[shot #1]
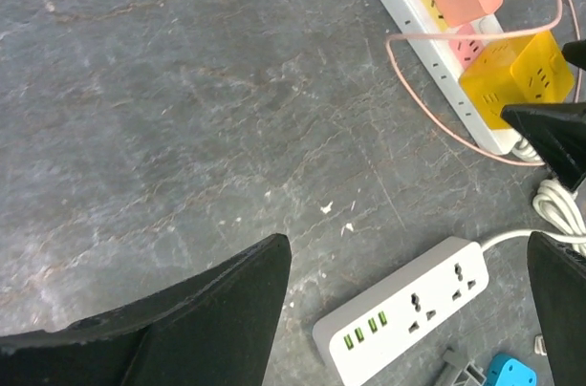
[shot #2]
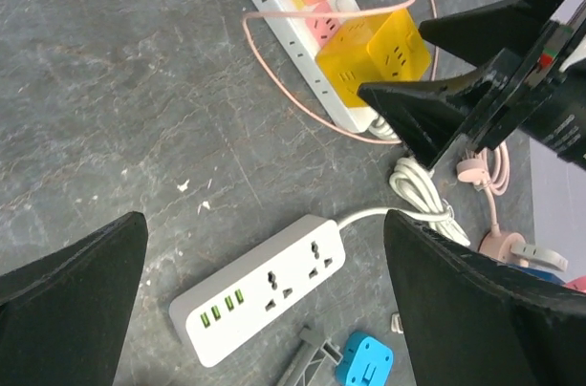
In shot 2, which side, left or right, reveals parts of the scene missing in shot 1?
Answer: right
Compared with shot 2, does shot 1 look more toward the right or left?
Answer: left
